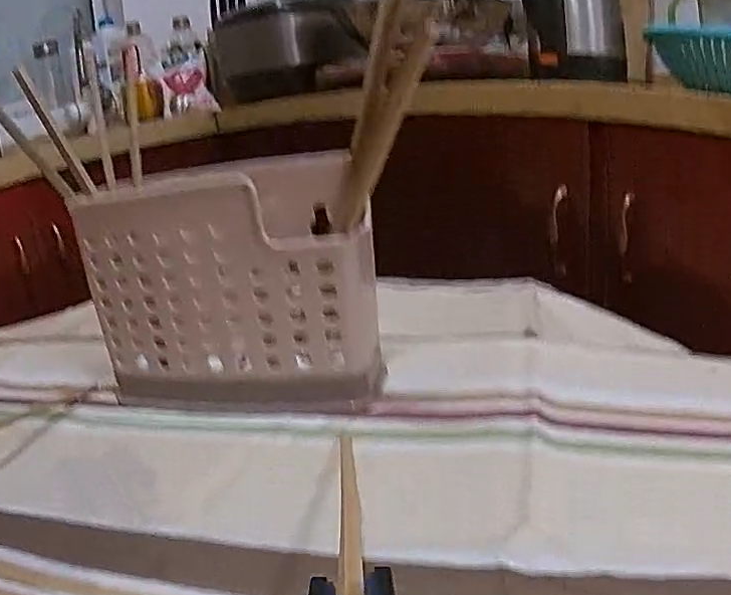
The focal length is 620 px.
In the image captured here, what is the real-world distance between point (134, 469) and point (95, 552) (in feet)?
0.228

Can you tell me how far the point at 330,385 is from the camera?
0.360 meters

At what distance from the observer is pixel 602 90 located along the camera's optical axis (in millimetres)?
605

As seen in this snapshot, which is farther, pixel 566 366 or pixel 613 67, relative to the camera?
pixel 613 67

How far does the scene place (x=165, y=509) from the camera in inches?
11.22

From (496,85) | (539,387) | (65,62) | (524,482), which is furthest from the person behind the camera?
(65,62)

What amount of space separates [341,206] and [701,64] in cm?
74.2

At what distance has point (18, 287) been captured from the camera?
0.869 metres

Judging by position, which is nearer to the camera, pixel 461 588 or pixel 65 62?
pixel 461 588

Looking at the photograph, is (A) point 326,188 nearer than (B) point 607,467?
No

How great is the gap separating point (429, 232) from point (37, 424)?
58.1 centimetres

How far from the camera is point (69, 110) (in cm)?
134.9

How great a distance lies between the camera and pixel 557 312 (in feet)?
1.740

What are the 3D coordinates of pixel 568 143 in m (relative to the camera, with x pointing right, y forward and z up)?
(0.227, 0.661, 0.183)

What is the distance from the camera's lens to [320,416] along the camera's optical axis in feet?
1.175

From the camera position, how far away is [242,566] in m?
0.242

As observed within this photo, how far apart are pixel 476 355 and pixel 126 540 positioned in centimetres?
25.6

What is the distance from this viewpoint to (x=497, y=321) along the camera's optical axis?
1.641ft

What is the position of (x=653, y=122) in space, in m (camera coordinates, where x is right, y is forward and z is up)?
(0.292, 0.574, 0.196)

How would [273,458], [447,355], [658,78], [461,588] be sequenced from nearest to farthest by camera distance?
[461,588]
[273,458]
[447,355]
[658,78]

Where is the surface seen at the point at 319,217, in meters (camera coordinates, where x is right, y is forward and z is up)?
(-0.028, 0.385, 0.051)

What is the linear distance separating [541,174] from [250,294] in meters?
0.466

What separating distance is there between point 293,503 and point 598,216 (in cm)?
52.0
